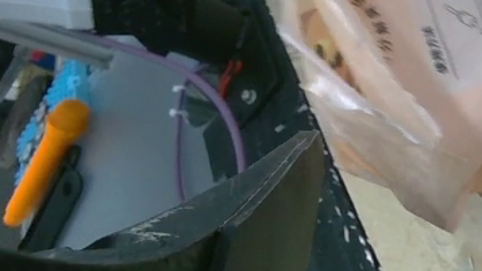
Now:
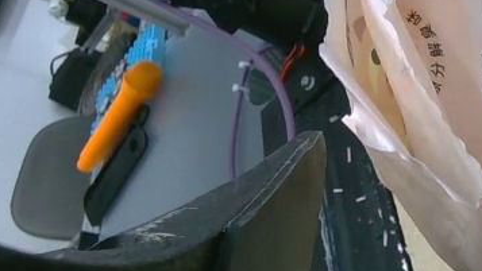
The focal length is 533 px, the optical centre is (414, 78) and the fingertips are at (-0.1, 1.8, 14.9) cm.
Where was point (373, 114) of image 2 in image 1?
[336, 79]
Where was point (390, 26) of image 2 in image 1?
[340, 6]
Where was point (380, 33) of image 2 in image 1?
[331, 12]
